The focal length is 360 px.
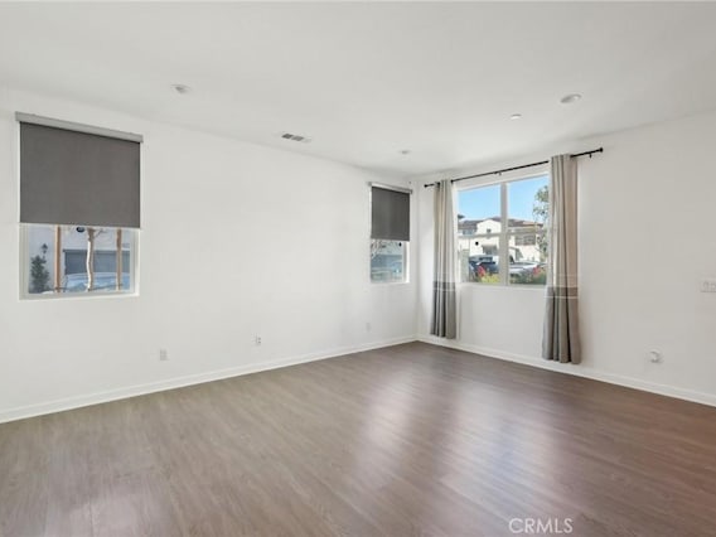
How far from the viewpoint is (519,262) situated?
198 inches

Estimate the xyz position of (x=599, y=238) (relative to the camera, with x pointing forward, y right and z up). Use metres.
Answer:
(4.23, 2.79, 0.34)

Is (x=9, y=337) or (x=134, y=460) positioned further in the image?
(x=9, y=337)

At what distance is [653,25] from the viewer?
7.32 ft

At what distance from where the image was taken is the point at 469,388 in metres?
3.87

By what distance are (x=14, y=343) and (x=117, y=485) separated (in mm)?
1827

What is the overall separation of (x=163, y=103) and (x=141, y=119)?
49 cm

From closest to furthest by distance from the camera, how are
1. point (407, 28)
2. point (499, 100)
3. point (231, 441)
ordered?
point (407, 28), point (231, 441), point (499, 100)

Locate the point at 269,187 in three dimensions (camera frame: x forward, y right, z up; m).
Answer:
(4.52, -1.12, 1.02)

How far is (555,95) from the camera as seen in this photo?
314 centimetres

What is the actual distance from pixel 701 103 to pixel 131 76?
4.93 metres

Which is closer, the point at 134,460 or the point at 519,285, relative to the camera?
the point at 134,460

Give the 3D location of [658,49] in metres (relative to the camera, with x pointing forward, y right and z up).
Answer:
(2.48, 2.03, 1.48)

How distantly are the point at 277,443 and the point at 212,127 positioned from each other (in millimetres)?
3192

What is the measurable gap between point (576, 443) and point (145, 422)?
3.38 metres

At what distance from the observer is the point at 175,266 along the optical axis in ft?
12.5

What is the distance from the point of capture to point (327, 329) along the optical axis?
16.9ft

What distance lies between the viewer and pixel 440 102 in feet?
10.8

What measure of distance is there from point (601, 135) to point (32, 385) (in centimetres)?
623

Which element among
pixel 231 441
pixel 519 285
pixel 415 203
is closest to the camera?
pixel 231 441

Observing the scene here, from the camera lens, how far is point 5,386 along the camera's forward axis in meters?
2.94

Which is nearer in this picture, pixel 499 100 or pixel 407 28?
pixel 407 28

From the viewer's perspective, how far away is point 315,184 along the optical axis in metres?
5.00
